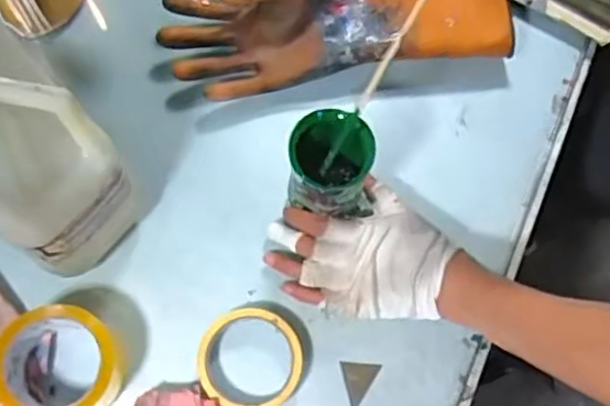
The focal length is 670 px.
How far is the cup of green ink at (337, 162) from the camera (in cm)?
59.2
